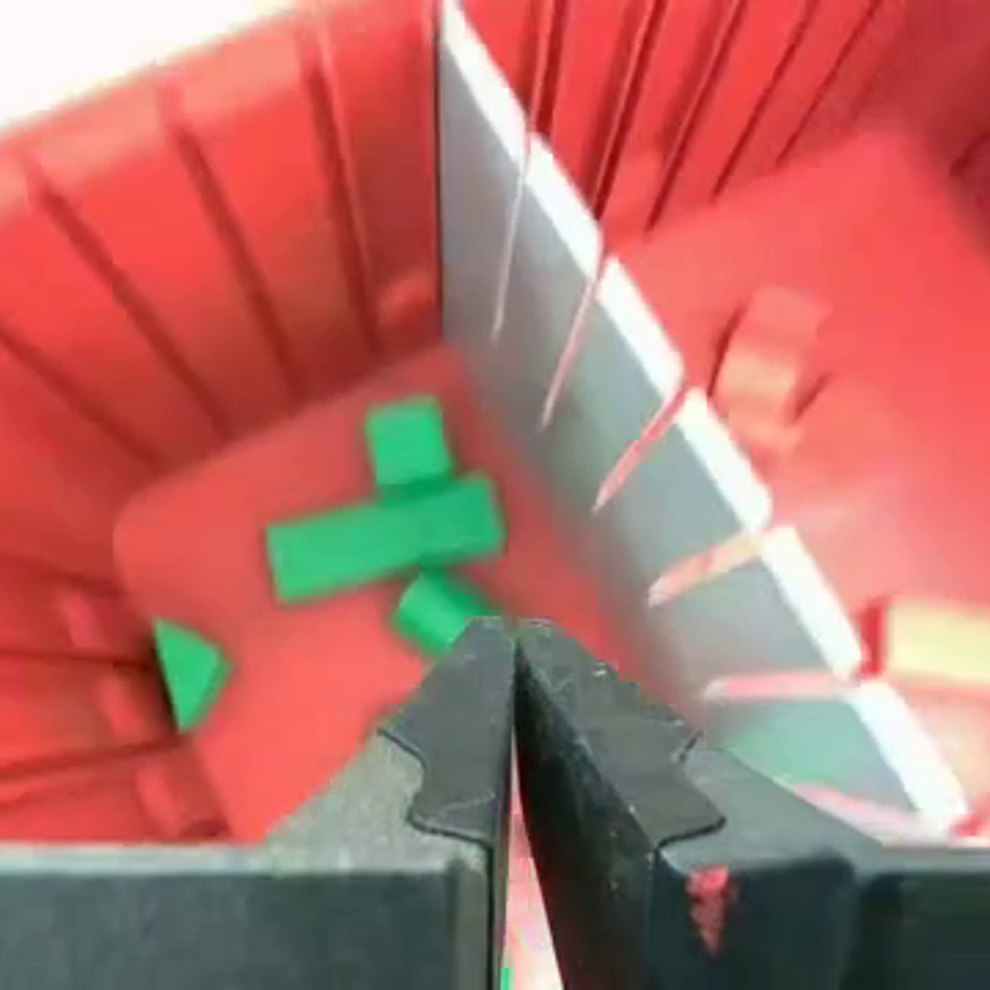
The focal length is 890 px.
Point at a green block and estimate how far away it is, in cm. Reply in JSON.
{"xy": [405, 424], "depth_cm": 34.8}
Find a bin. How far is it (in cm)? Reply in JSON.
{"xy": [39, 369], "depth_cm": 25.1}
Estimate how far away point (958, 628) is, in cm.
33.9
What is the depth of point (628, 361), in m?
0.187
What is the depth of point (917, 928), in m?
0.035
